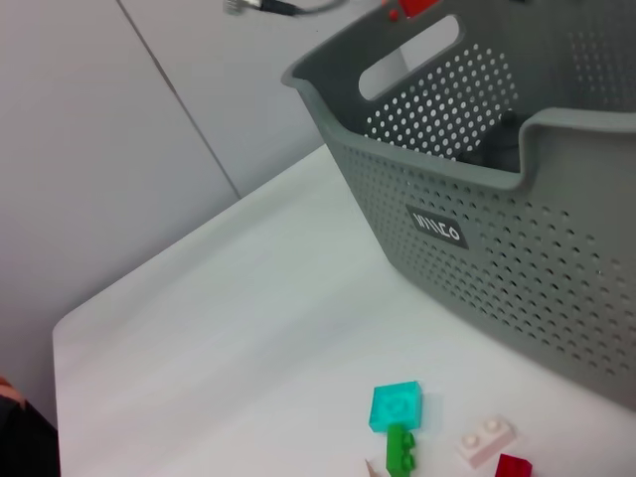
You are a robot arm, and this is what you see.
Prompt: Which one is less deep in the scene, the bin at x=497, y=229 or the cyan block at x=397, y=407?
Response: the bin

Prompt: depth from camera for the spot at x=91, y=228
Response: Somewhere near 0.814 metres.

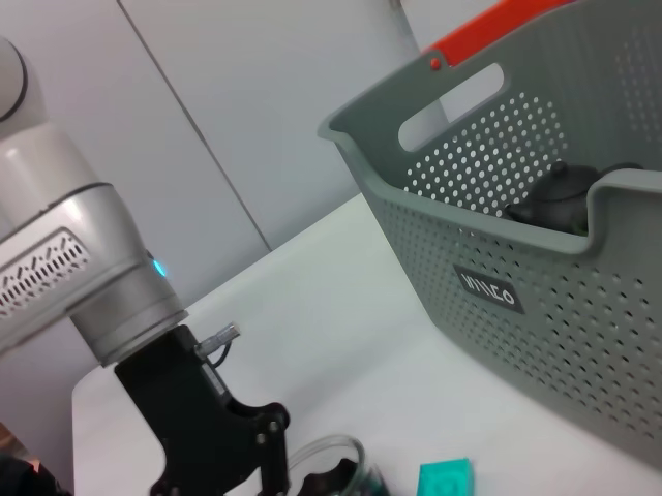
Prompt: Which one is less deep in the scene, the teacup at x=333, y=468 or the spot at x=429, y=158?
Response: the teacup at x=333, y=468

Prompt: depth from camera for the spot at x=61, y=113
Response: Somewhere near 0.731 metres.

